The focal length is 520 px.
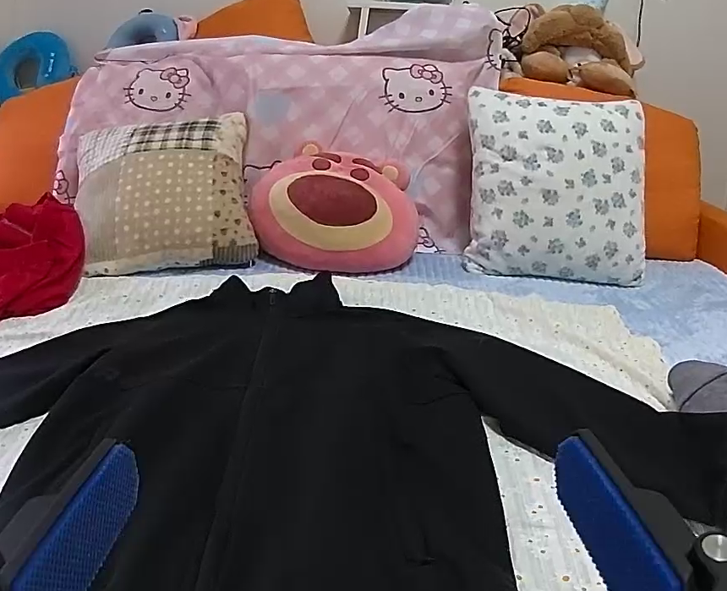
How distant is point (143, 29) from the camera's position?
1.257 meters

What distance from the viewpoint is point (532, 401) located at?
0.557 m

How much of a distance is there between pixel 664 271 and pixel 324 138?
2.779ft

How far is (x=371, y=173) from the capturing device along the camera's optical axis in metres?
1.037

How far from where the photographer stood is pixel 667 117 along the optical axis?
3.778 ft

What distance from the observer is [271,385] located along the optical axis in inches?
22.72

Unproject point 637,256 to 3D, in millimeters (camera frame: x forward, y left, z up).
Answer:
(1001, -584, 81)

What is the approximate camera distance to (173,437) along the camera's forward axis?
480 mm

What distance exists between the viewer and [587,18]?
3.716 ft

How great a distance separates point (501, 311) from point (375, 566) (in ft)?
1.838

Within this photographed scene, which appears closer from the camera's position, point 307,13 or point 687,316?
point 687,316

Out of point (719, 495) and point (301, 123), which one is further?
point (301, 123)

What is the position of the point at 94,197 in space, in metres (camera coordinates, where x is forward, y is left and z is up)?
(0.940, 0.541, 0.197)

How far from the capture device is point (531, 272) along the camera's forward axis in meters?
1.043

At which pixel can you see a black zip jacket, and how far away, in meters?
[281, 486], 0.438 meters

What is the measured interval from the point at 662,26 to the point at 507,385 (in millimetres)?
1390

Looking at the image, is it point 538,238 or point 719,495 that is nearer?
point 719,495

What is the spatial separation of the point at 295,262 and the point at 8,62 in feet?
4.166
